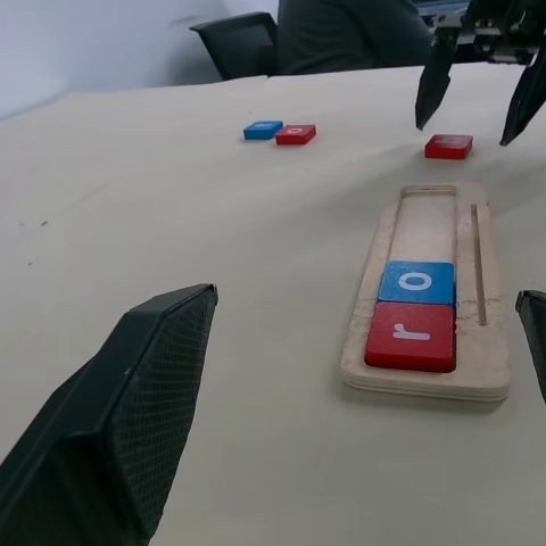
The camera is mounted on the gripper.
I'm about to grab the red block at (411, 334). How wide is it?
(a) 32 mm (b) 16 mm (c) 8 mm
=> a
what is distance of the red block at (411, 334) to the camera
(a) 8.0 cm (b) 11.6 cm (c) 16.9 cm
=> c
